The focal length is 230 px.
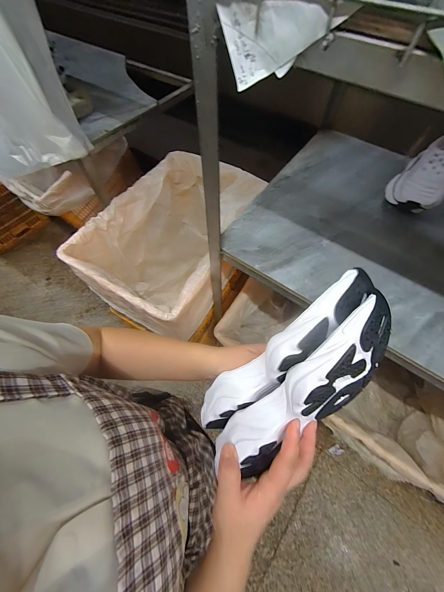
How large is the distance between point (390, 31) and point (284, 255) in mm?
390

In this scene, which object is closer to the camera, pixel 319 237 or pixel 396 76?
pixel 396 76

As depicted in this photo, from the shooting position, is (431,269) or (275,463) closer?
(275,463)

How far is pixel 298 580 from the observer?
97.4 cm

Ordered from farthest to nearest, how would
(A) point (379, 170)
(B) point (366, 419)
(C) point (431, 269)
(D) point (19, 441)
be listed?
(B) point (366, 419)
(A) point (379, 170)
(C) point (431, 269)
(D) point (19, 441)

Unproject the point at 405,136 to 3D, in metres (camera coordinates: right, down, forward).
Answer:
(0.951, -0.826, 1.211)

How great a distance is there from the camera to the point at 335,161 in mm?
731

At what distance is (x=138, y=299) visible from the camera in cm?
66.5

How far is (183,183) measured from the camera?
109.2cm

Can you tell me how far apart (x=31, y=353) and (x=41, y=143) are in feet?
2.205

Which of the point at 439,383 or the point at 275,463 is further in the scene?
the point at 439,383

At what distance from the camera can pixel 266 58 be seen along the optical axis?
235mm

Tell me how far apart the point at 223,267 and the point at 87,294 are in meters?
1.235

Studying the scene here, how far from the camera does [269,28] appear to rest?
218 mm

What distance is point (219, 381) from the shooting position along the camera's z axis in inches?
11.68

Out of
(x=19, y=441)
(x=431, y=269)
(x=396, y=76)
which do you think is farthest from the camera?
(x=431, y=269)

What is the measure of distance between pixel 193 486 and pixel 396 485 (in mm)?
1306

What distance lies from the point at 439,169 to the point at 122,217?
97.9 cm

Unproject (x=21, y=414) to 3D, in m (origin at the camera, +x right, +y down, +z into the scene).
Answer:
(-0.145, 0.086, 0.169)

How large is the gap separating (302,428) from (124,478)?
0.620 ft

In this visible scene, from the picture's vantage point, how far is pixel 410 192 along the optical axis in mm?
609

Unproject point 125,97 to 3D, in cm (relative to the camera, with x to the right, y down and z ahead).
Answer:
(-41.0, -84.3, 99.7)

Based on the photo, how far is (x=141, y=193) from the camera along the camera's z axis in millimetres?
936
